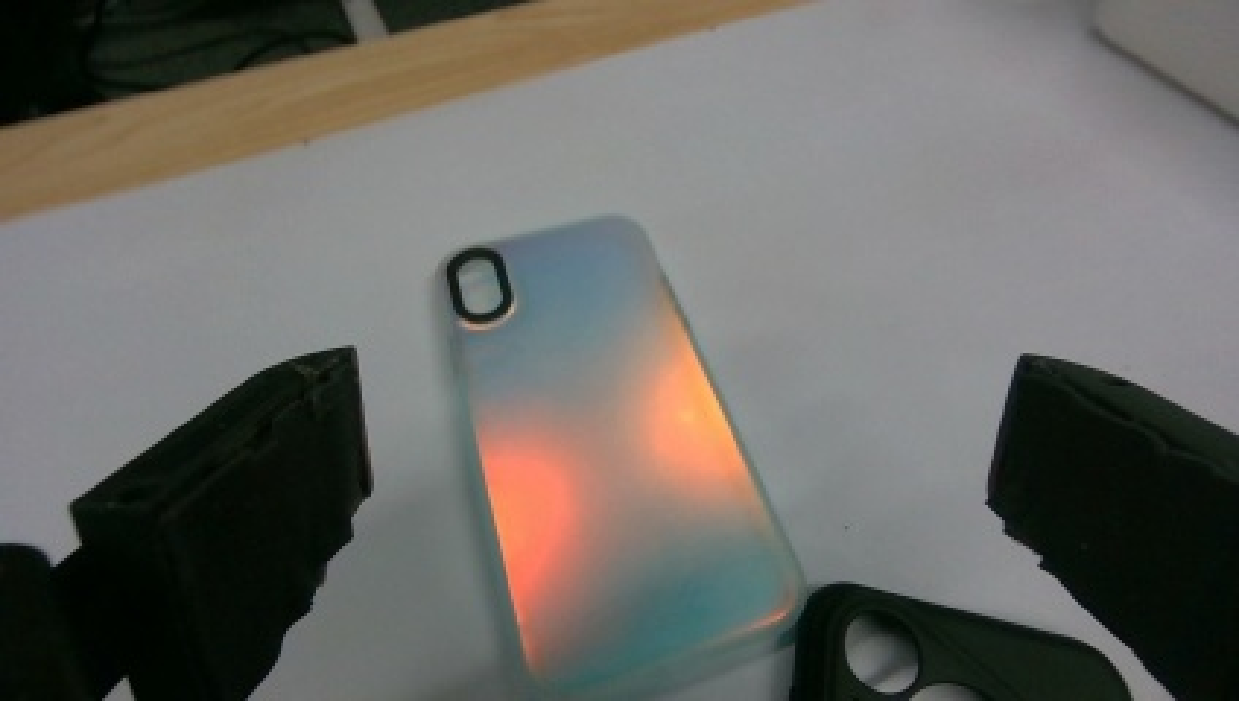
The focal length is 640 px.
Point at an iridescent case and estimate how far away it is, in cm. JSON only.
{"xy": [609, 451], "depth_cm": 18.8}
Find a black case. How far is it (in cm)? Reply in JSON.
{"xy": [936, 658], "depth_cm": 14.9}
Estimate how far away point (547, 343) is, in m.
0.208
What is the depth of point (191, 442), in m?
0.063
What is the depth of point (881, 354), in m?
0.210
